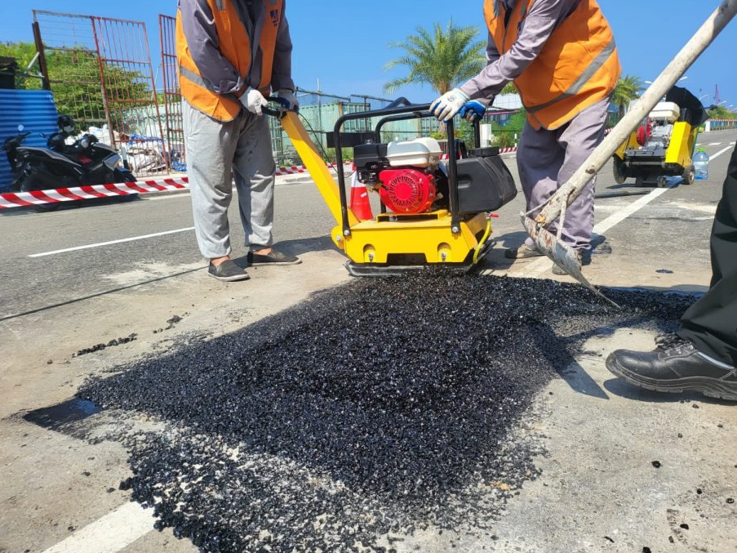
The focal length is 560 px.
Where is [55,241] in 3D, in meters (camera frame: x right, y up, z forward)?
(-3.26, 0.37, 5.89)

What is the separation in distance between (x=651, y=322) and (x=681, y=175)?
7.30 metres

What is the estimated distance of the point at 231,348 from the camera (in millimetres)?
2668

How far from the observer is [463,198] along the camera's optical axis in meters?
3.46

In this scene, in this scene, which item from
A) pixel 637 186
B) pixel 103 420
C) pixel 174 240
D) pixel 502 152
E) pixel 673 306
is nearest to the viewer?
pixel 103 420

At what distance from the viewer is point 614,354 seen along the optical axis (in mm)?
2138

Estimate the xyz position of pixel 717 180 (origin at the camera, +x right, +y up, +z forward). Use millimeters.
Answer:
(6024, 1647, 9584)

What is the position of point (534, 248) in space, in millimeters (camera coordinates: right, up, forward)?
(1229, 206, 4146)

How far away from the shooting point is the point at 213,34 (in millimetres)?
3623

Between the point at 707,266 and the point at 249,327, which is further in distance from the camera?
the point at 707,266

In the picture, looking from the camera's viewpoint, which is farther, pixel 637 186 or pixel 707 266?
pixel 637 186

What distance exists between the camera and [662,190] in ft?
27.9

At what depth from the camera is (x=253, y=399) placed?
84.4 inches

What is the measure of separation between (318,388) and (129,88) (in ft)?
51.2

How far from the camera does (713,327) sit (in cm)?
193

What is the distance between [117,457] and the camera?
6.03ft

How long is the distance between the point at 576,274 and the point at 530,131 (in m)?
2.27

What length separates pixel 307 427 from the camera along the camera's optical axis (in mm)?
1929

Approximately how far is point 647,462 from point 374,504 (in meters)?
0.84

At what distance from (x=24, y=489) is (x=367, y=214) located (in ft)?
9.09

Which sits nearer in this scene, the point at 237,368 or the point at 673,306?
the point at 237,368

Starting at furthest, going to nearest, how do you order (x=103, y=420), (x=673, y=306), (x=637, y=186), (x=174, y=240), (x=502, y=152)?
(x=502, y=152)
(x=637, y=186)
(x=174, y=240)
(x=673, y=306)
(x=103, y=420)

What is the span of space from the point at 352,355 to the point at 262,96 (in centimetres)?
218
